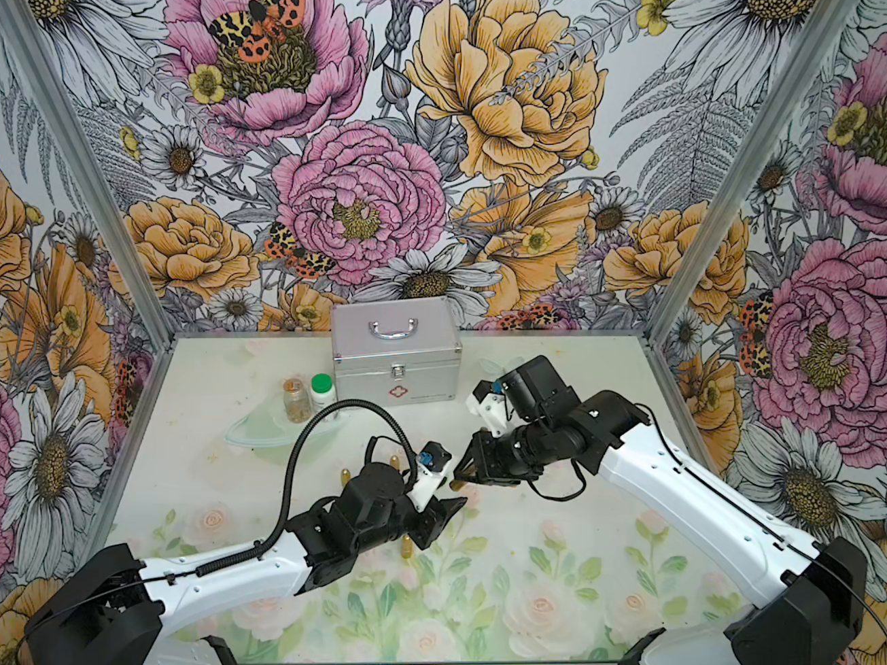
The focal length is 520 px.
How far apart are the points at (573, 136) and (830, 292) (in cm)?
47.7
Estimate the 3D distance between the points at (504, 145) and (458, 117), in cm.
10.1
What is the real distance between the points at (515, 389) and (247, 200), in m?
0.682
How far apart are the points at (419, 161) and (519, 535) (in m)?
0.703
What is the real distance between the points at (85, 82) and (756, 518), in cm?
110.1
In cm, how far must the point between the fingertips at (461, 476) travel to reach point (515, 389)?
19.8
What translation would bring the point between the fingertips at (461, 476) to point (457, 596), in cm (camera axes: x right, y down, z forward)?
0.4, 21.4, 8.4
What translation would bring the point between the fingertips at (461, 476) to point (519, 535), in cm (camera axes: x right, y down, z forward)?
12.4, 13.2, 14.9
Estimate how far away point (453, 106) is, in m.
0.879
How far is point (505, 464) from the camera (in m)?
0.675
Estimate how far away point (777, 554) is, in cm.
43.3
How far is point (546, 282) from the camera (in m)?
1.167
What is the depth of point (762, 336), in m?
0.932
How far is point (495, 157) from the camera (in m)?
0.950
